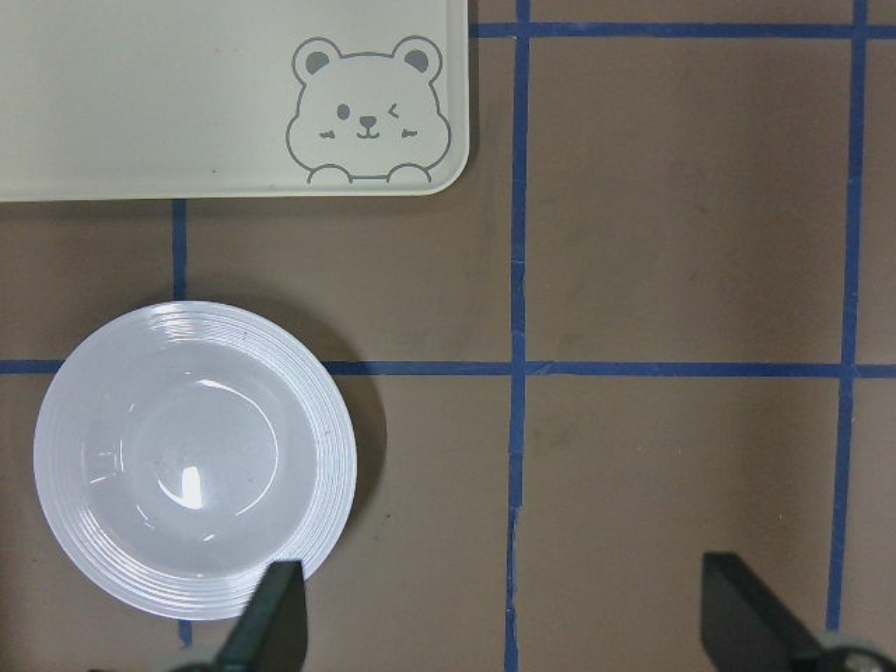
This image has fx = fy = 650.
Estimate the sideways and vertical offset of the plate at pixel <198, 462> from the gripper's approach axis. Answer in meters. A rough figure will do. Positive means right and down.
[-0.20, 0.07]
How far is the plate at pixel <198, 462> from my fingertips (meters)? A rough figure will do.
0.37
